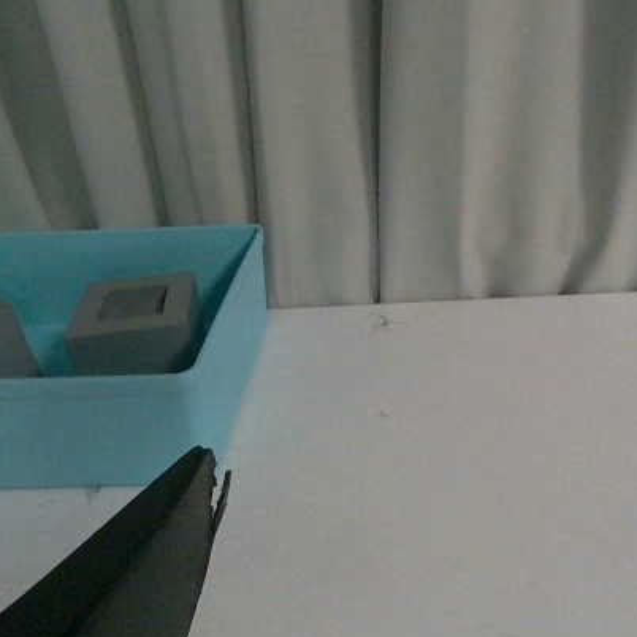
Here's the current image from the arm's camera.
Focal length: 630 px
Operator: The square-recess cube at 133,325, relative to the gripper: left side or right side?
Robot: Left
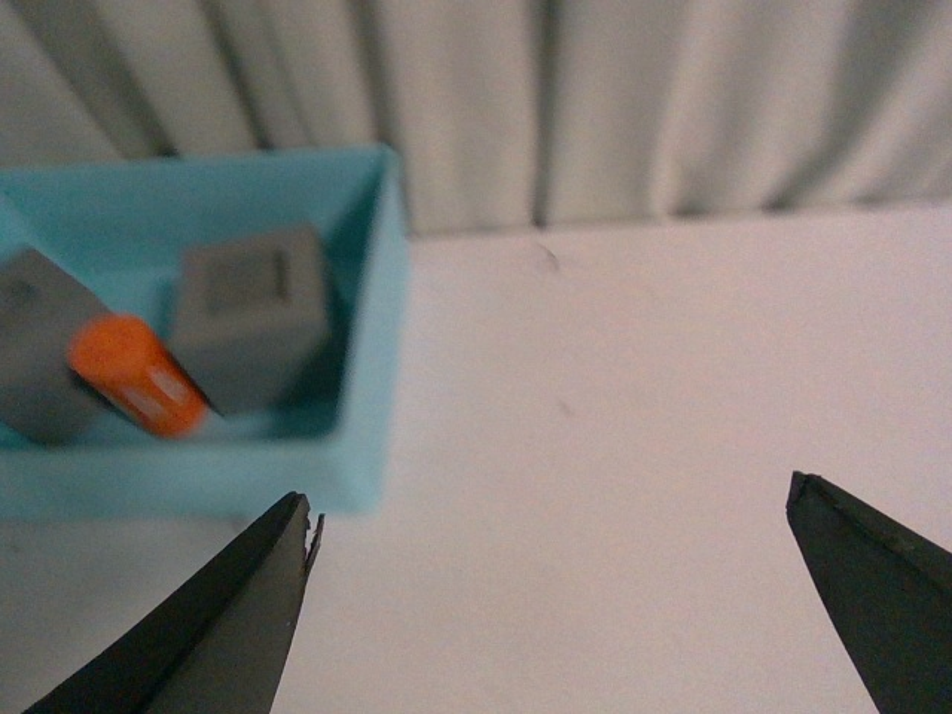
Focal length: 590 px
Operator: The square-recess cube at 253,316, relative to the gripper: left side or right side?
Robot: Left
